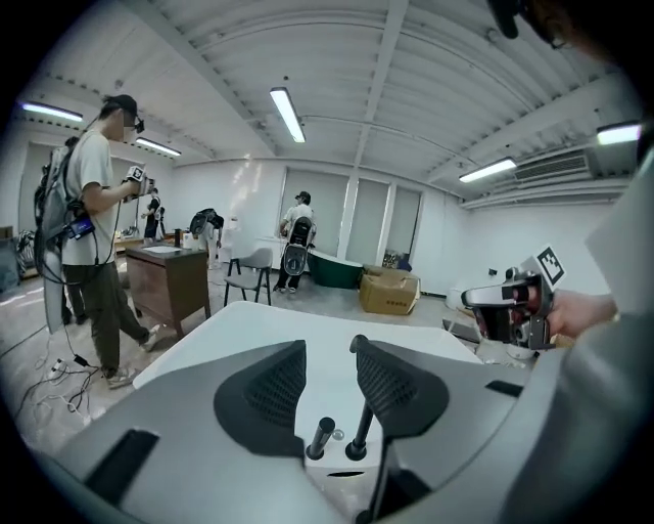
[INFO] depth at the point at (x=455, y=275): 3.41 metres
[INFO] depth at the point at (x=431, y=226): 3.31 metres
[INFO] depth at the point at (x=433, y=237): 3.34 metres
[INFO] depth at the point at (x=440, y=341): 0.77 metres
[INFO] depth at the point at (x=423, y=267): 3.47 metres
[INFO] depth at the point at (x=278, y=203): 3.36 metres
[INFO] range the point at (x=278, y=203) to the point at (x=455, y=275): 4.83 metres
